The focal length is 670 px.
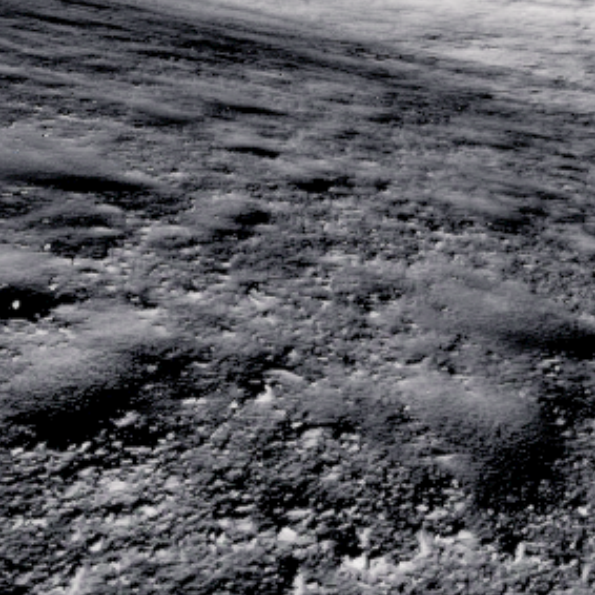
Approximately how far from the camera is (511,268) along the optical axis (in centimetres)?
610

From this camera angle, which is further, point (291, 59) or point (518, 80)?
point (518, 80)

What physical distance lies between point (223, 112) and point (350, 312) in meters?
5.00

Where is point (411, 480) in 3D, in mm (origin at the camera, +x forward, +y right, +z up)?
(3407, 563, -843)

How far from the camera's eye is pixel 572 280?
20.2 feet

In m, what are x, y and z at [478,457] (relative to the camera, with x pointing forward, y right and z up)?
(3.66, 0.96, -0.80)

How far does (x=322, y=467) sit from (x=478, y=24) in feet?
83.6

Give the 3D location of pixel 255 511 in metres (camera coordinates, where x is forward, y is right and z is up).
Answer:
(3.06, -0.16, -0.86)

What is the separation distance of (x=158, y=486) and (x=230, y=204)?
331 cm

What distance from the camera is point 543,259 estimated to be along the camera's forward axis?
255 inches

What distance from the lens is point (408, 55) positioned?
18.7m

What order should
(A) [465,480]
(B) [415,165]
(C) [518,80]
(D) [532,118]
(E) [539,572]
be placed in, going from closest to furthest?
(E) [539,572] < (A) [465,480] < (B) [415,165] < (D) [532,118] < (C) [518,80]

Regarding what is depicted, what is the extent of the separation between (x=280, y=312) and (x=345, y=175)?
3.38 meters

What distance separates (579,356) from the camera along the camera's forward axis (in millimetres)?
4863

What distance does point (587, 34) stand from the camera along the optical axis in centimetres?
2580

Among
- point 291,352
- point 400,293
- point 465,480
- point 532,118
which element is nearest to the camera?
point 465,480

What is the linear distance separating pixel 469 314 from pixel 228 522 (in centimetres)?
274

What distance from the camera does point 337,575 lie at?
287cm

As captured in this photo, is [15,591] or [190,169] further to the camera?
[190,169]

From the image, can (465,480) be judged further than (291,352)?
No

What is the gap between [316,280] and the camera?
16.6 ft

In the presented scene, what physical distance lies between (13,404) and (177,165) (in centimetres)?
371

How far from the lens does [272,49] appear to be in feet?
48.2
